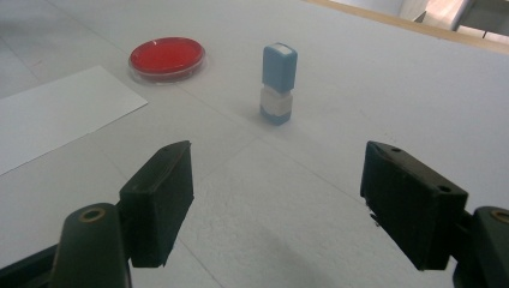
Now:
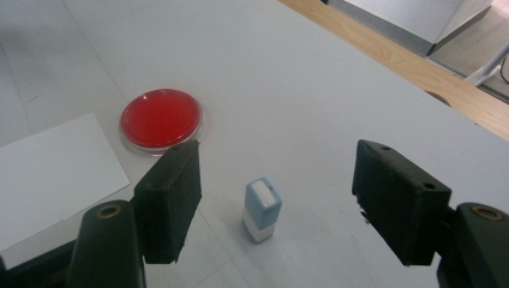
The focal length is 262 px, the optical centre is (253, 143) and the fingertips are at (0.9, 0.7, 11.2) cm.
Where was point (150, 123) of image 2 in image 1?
[159, 58]
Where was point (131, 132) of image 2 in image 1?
[141, 65]
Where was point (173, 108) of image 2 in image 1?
[178, 49]
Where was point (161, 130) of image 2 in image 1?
[170, 61]
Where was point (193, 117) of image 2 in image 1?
[198, 52]
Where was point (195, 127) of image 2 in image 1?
[200, 61]
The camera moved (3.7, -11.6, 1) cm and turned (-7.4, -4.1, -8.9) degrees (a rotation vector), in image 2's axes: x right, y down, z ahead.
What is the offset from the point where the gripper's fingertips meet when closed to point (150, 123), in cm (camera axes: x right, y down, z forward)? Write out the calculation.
In image 1: (159, 58)
Lens distortion: small
Corrected for the turn = (159, 58) rotated by (7.4, 4.1, 8.9) degrees = (192, 8)
Parallax in y = 8 − 123 = -115 px
Pixels from centre = 8 − 143 = -135 px
Depth = (focal length × move down − pixels from centre × move ahead) / parallax = (262 × (-11.6) − (-135) × 1) / (-115) = (-3039.2 − (-135)) / (-115) = -2904.2 / (-115) = 25.3 cm
Right of the camera = (x − centre x) × depth / focal length = (150 − 253) × 25.3 / 262 = -9.9 cm
Down from the camera = (y − centre y) × depth / focal length = (123 − 143) × 25.3 / 262 = -1.9 cm
Offset = (right, down, depth) − fingertips = (-9.9, -1.9, 25.3) − (0.9, 0.7, 11.2) = (-10.8, -2.6, 14.1) cm
Would the fingertips close on that exact spot? no
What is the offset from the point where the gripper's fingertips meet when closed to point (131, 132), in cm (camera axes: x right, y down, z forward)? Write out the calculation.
In image 1: (141, 65)
Lens distortion: small
Corrected for the turn = (141, 65) rotated by (7.4, 4.1, 8.9) degrees = (174, 13)
Parallax in y = 13 − 132 = -119 px
Pixels from centre = 13 − 143 = -130 px
Depth = (focal length × move down − pixels from centre × move ahead) / parallax = (262 × (-11.6) − (-130) × 1) / (-119) = (-3039.2 − (-130)) / (-119) = -2909.2 / (-119) = 24.4 cm
Right of the camera = (x − centre x) × depth / focal length = (131 − 253) × 24.4 / 262 = -11.4 cm
Down from the camera = (y − centre y) × depth / focal length = (132 − 143) × 24.4 / 262 = -1.0 cm
Offset = (right, down, depth) − fingertips = (-11.4, -1.0, 24.4) − (0.9, 0.7, 11.2) = (-12.3, -1.7, 13.2) cm
Would the fingertips close on that exact spot? no
